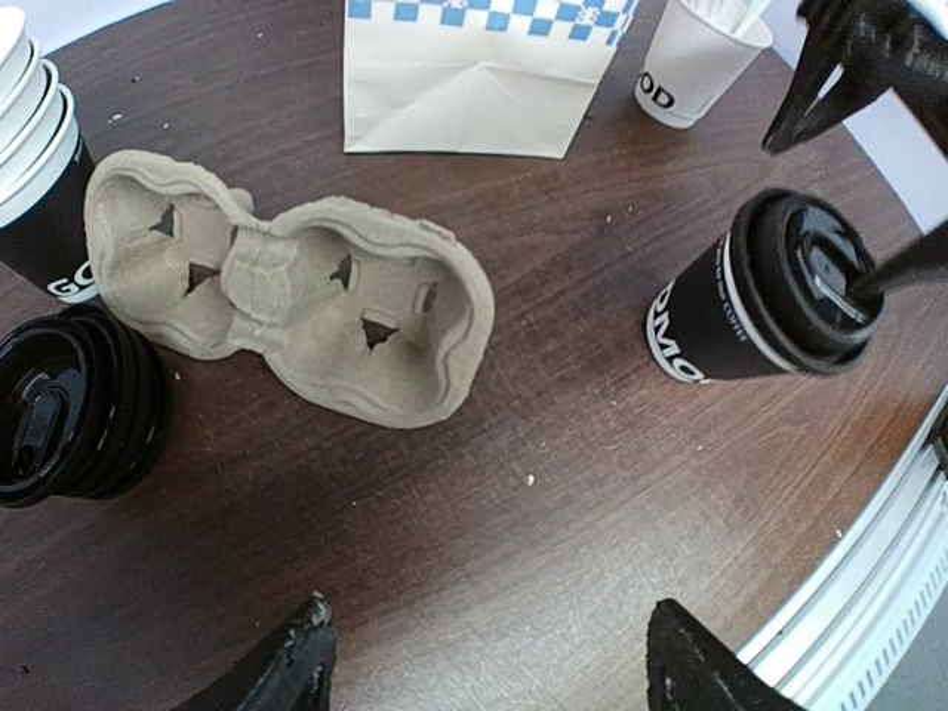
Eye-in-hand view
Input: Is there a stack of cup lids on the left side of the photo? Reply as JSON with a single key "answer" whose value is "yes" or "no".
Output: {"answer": "yes"}
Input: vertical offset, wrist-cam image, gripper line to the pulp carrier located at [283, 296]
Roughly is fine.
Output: up 3 cm
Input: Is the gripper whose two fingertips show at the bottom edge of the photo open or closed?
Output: It is open.
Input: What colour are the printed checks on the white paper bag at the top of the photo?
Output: The checks on the bag are blue.
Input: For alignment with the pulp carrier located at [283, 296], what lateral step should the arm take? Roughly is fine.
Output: left 9 cm
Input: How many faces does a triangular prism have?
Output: A triangular prism has five faces.
